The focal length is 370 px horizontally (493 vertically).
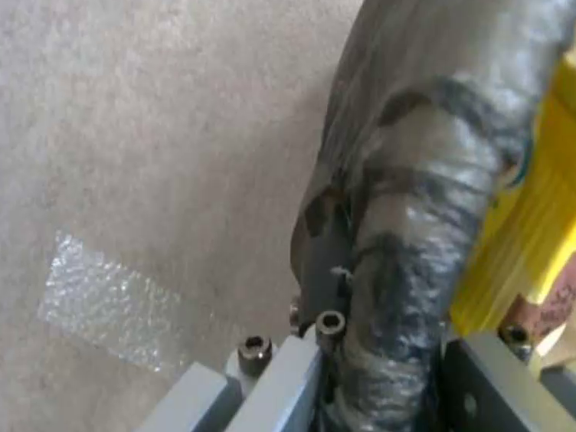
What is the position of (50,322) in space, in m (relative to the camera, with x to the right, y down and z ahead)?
(-0.173, 0.059, 0.278)

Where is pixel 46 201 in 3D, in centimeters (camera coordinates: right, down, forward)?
(-17.7, -0.8, 28.3)

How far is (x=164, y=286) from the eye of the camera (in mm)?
295

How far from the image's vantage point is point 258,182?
1.033 feet

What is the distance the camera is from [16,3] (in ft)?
0.944

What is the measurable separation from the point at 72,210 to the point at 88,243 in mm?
22

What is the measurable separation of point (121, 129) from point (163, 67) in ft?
0.162

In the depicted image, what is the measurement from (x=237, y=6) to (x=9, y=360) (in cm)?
26.5

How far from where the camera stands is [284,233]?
316mm

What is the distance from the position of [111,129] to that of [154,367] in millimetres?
141

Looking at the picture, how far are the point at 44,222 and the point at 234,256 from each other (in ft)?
0.454

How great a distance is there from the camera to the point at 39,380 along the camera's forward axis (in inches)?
10.81

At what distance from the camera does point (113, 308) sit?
28.7cm

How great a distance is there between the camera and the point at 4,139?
280 millimetres

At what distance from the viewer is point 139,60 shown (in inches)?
11.89

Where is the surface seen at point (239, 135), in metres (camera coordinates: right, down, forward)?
(-0.040, -0.050, 0.315)

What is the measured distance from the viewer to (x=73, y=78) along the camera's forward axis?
29.2 centimetres

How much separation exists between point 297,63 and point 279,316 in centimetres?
16.4
